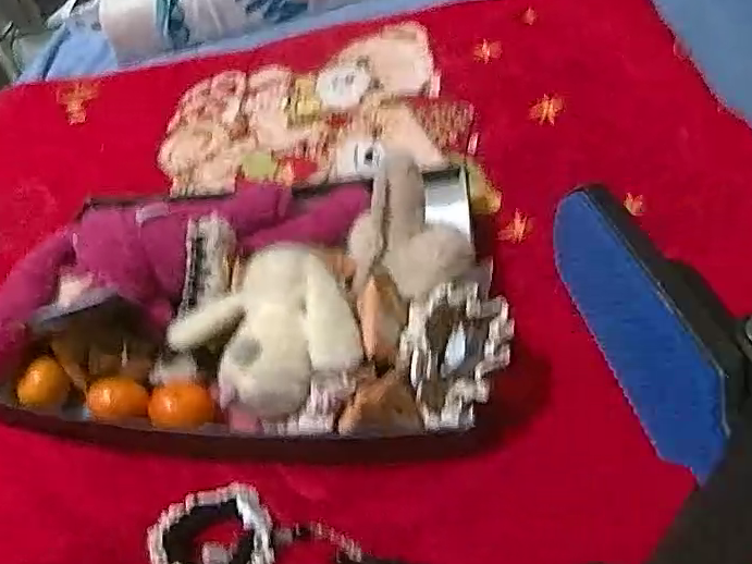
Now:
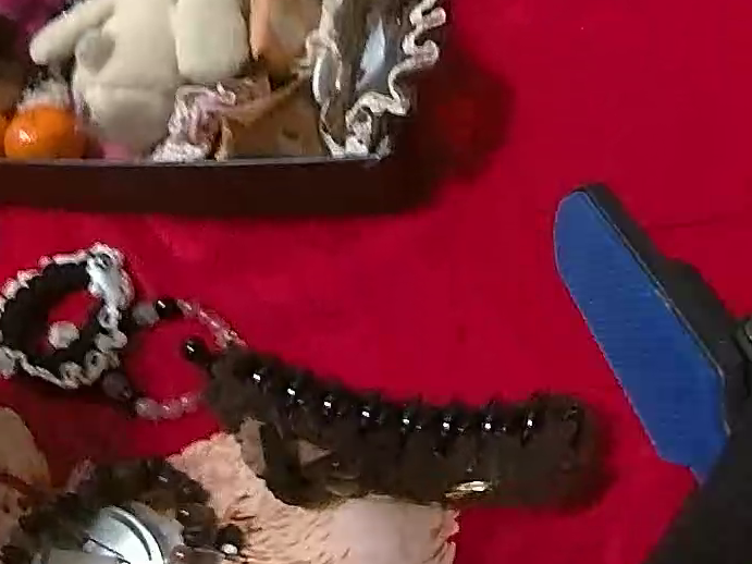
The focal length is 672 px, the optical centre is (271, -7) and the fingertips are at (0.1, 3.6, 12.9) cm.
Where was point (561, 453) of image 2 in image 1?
out of view
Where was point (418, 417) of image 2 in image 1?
out of view
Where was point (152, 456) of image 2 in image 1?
out of view
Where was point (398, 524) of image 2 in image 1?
out of view
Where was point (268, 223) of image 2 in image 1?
[376, 467]
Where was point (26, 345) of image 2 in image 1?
out of view
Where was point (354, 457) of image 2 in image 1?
out of view
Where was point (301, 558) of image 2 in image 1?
out of view
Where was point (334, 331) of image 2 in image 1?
[439, 540]
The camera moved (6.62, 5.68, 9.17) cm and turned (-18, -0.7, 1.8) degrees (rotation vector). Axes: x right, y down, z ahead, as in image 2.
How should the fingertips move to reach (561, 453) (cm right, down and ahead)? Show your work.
Same point in image 1: out of view, so can't triangulate
Depth by eye: about 12.7 cm
Right of the camera: about 7.2 cm
Down from the camera: about 11.5 cm
From the fingertips = (right, down, depth) - fingertips = (7.2, 11.5, 12.7) - (0.1, 3.6, 12.9) = (7.1, 7.9, -0.2) cm
Between the fingers? no
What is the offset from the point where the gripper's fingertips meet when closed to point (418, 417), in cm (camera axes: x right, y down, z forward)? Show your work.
Same point in image 1: out of view, so can't triangulate
Depth by eye: about 15.4 cm
Right of the camera: about 4.0 cm
Down from the camera: about 11.6 cm
From the fingertips = (right, down, depth) - fingertips = (4.0, 11.6, 15.4) - (0.1, 3.6, 12.9) = (3.9, 8.0, 2.5) cm
Between the fingers? no
